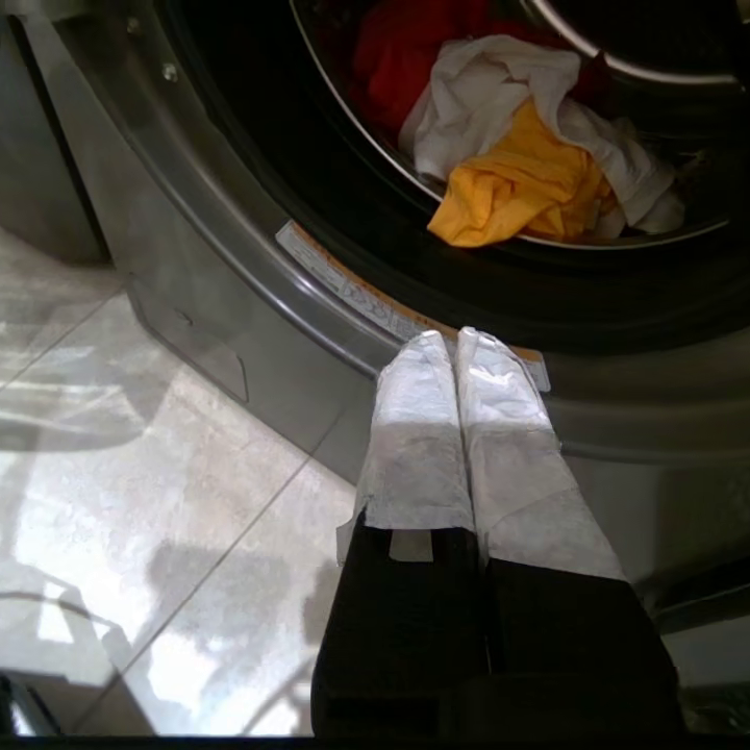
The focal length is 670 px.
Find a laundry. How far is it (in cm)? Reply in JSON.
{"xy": [528, 146], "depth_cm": 53.3}
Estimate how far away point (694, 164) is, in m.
0.753
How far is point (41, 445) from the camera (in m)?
0.768
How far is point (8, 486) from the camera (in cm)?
74.2
